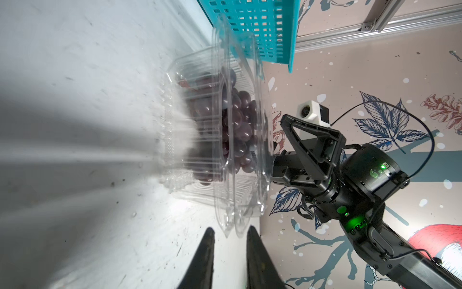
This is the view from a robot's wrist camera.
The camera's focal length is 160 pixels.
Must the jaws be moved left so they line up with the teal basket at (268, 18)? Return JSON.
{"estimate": false}
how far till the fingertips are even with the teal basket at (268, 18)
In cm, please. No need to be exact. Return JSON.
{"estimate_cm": 15}
